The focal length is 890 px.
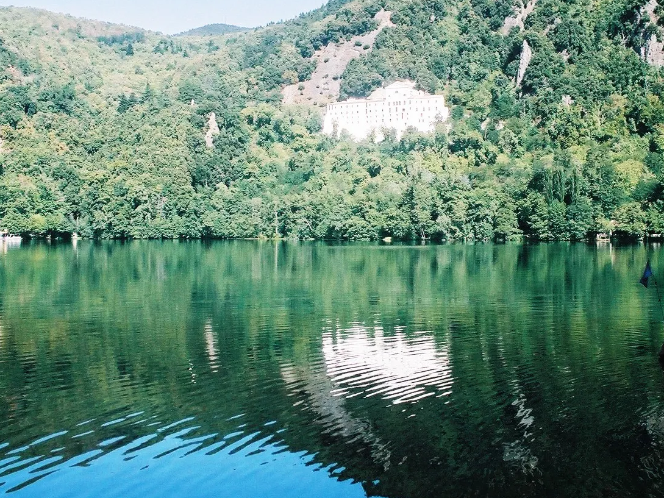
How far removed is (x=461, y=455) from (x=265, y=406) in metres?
6.10

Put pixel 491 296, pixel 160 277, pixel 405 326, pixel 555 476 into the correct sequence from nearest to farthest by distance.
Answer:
pixel 555 476
pixel 405 326
pixel 491 296
pixel 160 277

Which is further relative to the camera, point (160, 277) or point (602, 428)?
point (160, 277)

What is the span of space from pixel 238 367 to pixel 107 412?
6680mm

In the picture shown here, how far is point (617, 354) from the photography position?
2956 centimetres

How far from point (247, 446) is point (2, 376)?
10183 mm

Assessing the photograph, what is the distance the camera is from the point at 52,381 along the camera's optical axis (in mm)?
24716

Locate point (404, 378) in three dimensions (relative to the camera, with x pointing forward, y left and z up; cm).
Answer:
(2569, -208, -373)

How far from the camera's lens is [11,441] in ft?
61.3

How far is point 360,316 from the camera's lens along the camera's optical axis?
1595 inches

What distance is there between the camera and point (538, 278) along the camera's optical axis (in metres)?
59.2

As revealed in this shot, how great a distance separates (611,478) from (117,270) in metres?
58.0

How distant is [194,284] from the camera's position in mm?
57548

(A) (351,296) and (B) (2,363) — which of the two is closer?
(B) (2,363)

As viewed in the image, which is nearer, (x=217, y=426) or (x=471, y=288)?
(x=217, y=426)

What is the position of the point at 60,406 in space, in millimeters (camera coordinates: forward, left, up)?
(21716, 6648, -3868)

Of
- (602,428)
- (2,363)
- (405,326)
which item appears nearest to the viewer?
(602,428)

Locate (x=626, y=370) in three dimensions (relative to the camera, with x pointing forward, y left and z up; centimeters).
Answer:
(2682, -877, -361)

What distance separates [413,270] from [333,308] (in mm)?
25485

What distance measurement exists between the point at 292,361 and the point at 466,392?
687 centimetres

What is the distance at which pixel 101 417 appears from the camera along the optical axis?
20873 millimetres

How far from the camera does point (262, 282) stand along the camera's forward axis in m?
59.3

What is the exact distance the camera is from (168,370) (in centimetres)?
2677
